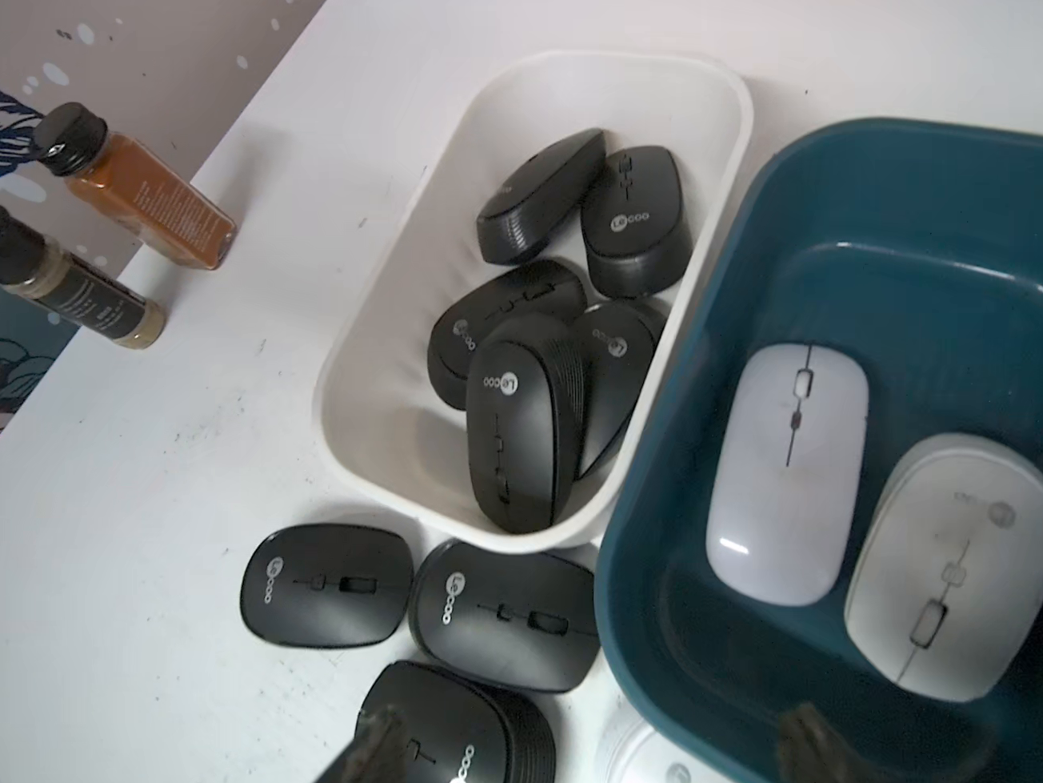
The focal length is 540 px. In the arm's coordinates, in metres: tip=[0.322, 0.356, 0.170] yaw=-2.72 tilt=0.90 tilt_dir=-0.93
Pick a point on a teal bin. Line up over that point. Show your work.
Teal bin: at (955, 180)
Where the gripper would land: (672, 711)
Gap right in the image ~ 0.130 m
Gap up in the image ~ 0.194 m
Image right, in the arm's axes = (cos(yaw), sin(yaw)) = (cos(-2.72), sin(-2.72)) = (-0.912, -0.409)
Image up, in the arm's axes = (-sin(yaw), cos(yaw)) = (0.409, -0.912)
Move = gap right * image right + gap up * image up = 0.130 * (-0.912, -0.409) + 0.194 * (0.409, -0.912) = (-0.039, -0.230) m
Target = tip + move = (0.322, 0.356) + (-0.039, -0.230) = (0.283, 0.126) m
Length of the move = sqrt((-0.039)**2 + (-0.230)**2) = 0.233 m
Lined up before moving (within 0.02 m)? 0.233 >= 0.02, so no
